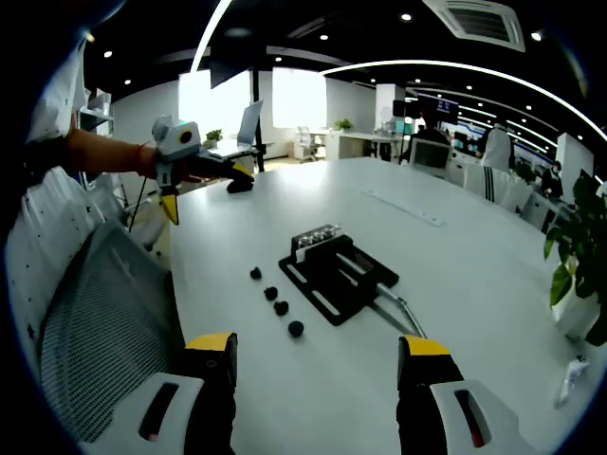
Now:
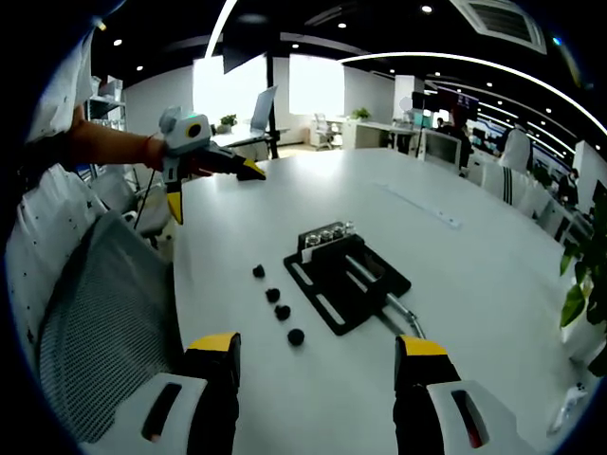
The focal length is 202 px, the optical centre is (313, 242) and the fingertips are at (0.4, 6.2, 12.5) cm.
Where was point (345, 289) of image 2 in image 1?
[338, 284]
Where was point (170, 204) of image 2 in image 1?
[165, 207]
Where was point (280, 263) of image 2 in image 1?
[275, 265]
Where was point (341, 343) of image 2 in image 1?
[338, 332]
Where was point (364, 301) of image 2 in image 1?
[357, 294]
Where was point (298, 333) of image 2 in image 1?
[298, 325]
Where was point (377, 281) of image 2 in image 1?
[366, 273]
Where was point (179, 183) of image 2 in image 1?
[173, 187]
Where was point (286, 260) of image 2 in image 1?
[281, 262]
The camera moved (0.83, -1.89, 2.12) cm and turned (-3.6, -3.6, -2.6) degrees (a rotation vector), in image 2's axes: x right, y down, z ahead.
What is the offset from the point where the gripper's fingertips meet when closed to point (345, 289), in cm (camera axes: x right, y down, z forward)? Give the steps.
Match in image 1: (338, 284)
Lens distortion: too large to triangulate
Estimated depth ≈ 25.6 cm
Right of the camera ≈ 4.3 cm
Down from the camera ≈ 6.2 cm
From the fingertips = (right, down, depth) - fingertips = (4.3, 6.2, 25.6) - (0.4, 6.2, 12.5) = (3.9, 0.0, 13.1) cm
If I closed now, would that point be between the fingertips? no
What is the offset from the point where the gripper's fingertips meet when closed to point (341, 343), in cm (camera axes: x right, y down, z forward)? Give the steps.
Match in image 1: (338, 332)
Lens distortion: too large to triangulate
Estimated depth ≈ 20.7 cm
Right of the camera ≈ 3.3 cm
Down from the camera ≈ 11.5 cm
From the fingertips = (right, down, depth) - fingertips = (3.3, 11.5, 20.7) - (0.4, 6.2, 12.5) = (2.9, 5.3, 8.2) cm
If I closed now, would that point be between the fingertips? no
